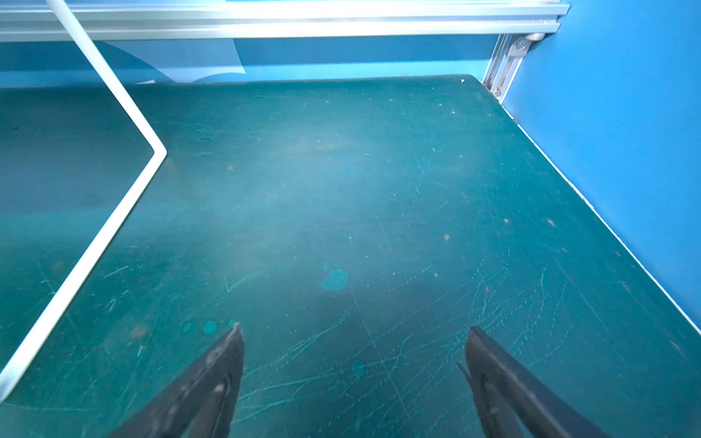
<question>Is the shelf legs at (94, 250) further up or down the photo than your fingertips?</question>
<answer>up</answer>
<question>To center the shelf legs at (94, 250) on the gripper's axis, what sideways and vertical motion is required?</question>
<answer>left by 202 mm, down by 25 mm</answer>
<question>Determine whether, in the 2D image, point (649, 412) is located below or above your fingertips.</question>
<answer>below</answer>
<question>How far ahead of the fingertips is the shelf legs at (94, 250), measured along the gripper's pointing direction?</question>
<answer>96 mm</answer>
